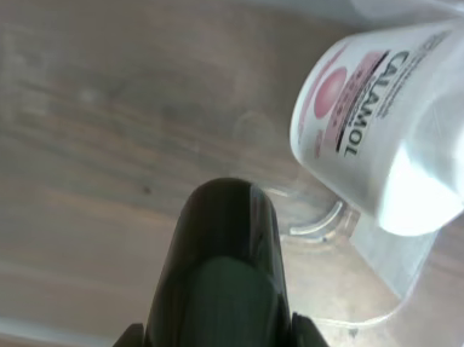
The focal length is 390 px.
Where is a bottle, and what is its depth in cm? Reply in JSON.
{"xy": [435, 133], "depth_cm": 9.8}
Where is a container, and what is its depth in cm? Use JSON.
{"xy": [34, 109], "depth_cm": 19.9}
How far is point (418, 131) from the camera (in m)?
0.103
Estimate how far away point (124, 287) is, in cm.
23.4
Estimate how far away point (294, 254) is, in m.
0.226
